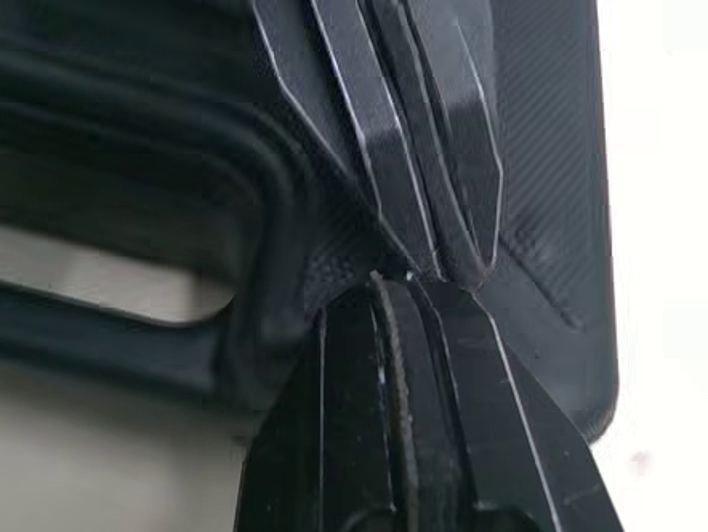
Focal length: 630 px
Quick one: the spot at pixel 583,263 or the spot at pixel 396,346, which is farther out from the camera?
The spot at pixel 583,263.
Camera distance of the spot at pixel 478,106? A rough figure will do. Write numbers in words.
Nine centimetres.
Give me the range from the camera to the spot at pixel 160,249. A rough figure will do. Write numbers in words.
Fourteen centimetres.
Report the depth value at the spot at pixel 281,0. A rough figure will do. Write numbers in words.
Nine centimetres.
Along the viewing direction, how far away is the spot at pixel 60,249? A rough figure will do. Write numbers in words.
Fourteen centimetres.
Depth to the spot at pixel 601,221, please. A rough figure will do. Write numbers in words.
Thirteen centimetres.
